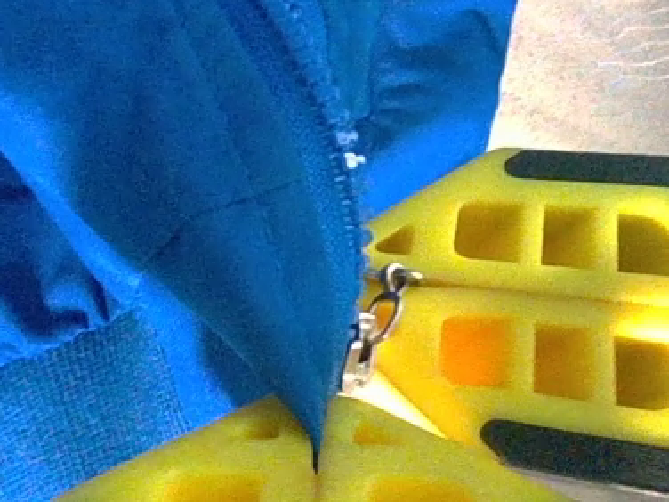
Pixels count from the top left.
Q1. Need to know how much deeper the spot at (401, 77) is than the spot at (595, 198). Roughly is fine. Reply in plain English.
A1. About 6 in.

Q2. How far is the spot at (226, 438) from where the picture was taken? Roughly is fine. Reply in plain English.
A2. Estimated at 3 in.

Q3. How far is the spot at (134, 463) from where the picture was taken? Roughly is fine. Reply in plain English.
A3. 3 in.

